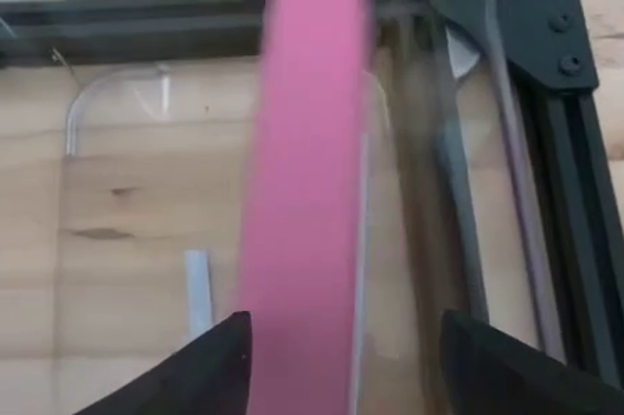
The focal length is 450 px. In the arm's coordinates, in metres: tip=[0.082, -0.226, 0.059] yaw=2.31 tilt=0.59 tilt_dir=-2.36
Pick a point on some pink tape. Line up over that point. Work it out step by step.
Pink tape: at (303, 236)
Going straight down, the gripper lands at: (347, 331)
Gap right in the picture ≈ -0.012 m
Gap up in the picture ≈ 0.026 m
Picture right, in the arm's axes = (cos(yaw), sin(yaw)) = (cos(2.31), sin(2.31)) = (-0.674, 0.739)
Picture up, in the arm's axes = (-sin(yaw), cos(yaw)) = (-0.739, -0.674)
Move = gap right × picture right + gap up × picture up = -0.012 × (-0.674, 0.739) + 0.026 × (-0.739, -0.674) = (-0.011, -0.026) m
Goal = tip + move = (0.082, -0.226) + (-0.011, -0.026) = (0.071, -0.252) m
Distance to move = √((-0.011)² + (-0.026)²) = 0.028 m
Lined up to begin with (within 0.02 m)? 0.028 ≥ 0.02, so no
